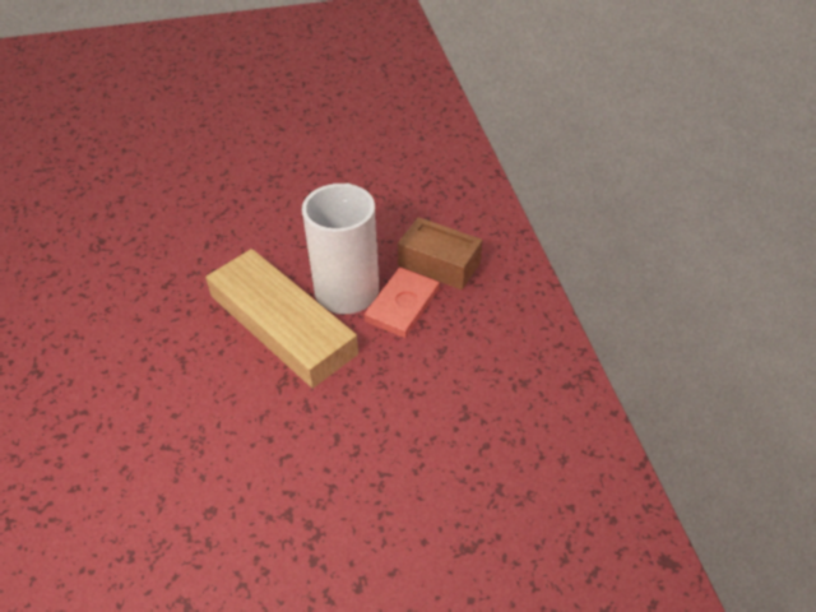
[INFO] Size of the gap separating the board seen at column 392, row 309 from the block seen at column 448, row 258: 0.4 in
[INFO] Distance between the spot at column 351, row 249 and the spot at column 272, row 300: 3.9 in
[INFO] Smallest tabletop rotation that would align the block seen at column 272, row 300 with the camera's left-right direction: 46°
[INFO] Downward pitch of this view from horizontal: 48°
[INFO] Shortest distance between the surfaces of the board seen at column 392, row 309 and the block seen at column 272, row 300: 1.2 in
